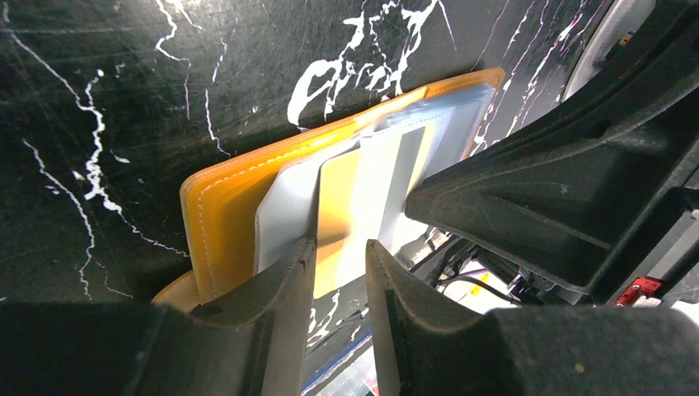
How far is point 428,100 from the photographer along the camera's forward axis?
0.468 ft

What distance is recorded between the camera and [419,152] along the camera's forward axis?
0.15 metres

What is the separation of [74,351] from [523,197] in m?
0.15

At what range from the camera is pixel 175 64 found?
0.236 ft

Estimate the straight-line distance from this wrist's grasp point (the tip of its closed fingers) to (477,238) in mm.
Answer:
62

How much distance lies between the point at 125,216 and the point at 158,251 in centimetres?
1.8

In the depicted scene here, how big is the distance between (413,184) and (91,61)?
0.13 m

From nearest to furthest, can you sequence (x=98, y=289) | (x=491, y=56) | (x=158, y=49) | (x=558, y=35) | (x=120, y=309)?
(x=120, y=309) < (x=158, y=49) < (x=98, y=289) < (x=491, y=56) < (x=558, y=35)

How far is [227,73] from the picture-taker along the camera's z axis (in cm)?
8.1

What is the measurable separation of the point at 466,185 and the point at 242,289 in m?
0.10

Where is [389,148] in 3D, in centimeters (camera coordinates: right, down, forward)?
(1.7, -2.0, 13.3)

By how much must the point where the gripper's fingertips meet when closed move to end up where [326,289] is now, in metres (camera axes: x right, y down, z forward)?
(-0.006, 0.026, 0.027)

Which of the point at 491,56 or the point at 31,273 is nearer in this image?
the point at 31,273

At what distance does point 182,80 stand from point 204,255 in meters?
0.05

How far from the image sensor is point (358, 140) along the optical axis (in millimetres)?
120

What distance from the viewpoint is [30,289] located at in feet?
0.26

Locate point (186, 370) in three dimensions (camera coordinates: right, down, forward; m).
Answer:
(-0.018, 0.019, 0.040)

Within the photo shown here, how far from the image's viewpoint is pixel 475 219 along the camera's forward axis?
15.5cm

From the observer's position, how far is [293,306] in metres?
0.09

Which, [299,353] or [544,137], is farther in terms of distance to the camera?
[544,137]

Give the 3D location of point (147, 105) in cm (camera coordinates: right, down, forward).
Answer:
(-4.0, -2.0, 7.3)

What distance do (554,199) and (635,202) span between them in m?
0.03

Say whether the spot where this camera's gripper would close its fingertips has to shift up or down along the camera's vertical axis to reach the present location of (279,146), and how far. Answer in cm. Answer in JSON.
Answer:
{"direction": "up", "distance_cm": 3.3}

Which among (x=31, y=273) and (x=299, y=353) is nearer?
(x=31, y=273)

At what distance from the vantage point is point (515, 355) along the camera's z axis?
31mm

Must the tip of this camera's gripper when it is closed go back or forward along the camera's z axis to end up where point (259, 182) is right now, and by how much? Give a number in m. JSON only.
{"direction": "back", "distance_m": 0.047}

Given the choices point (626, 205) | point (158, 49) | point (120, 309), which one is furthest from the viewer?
point (626, 205)
